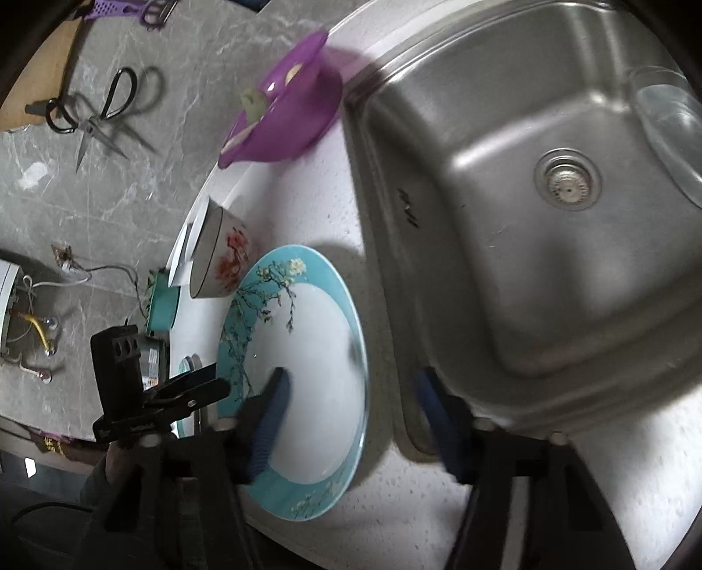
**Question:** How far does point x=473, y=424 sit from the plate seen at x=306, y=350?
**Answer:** 0.149 metres

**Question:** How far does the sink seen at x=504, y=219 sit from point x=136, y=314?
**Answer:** 1.209 metres

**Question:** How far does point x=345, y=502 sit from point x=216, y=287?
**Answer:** 0.249 metres

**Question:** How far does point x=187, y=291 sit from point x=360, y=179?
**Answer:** 0.594 metres

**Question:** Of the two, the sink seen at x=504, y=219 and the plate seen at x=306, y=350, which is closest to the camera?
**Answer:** the plate

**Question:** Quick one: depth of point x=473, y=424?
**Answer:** 0.077 metres

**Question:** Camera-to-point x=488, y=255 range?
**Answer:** 0.327 metres

